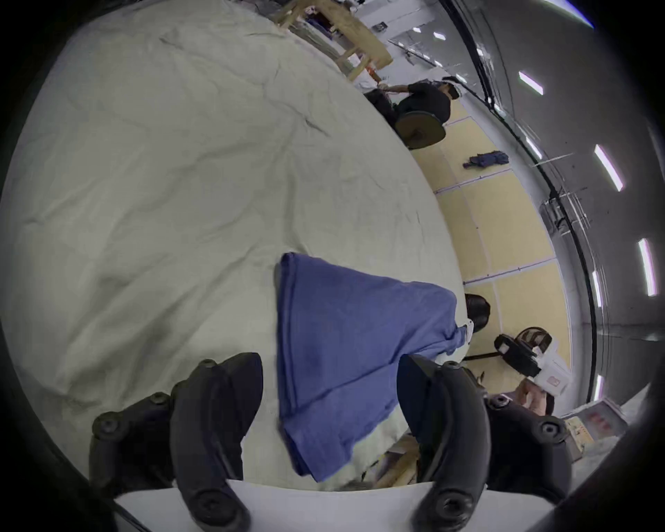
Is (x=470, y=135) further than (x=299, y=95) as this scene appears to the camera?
Yes

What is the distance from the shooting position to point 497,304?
1231mm

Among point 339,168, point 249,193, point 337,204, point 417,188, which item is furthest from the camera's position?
point 417,188

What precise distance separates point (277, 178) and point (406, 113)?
1.521m

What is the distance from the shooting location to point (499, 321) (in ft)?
3.881

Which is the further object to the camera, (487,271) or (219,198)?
(487,271)

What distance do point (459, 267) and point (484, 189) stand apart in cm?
83.9

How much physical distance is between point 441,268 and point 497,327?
1.197 meters

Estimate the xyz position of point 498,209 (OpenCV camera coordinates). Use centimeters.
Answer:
(152.2, -53.4, 134.5)

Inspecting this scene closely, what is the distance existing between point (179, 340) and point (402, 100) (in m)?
1.821

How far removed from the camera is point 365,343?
0.195 meters

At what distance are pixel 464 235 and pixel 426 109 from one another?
1135mm

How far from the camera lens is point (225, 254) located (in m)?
0.116

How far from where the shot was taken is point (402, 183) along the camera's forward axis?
53.9 cm

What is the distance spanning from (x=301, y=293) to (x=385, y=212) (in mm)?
258

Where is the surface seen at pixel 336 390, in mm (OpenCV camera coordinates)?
(3, 108, 150)

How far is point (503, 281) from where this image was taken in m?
1.234

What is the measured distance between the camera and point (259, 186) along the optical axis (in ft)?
0.494

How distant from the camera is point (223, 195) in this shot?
0.123 m

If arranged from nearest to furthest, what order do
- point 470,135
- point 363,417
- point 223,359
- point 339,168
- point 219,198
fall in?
point 223,359 → point 219,198 → point 363,417 → point 339,168 → point 470,135

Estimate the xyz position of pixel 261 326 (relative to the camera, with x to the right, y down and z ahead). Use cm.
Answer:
(-4.8, 4.0, 12.3)

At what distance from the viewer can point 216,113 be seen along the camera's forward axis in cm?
12.5

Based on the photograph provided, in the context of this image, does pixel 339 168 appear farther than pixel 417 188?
No
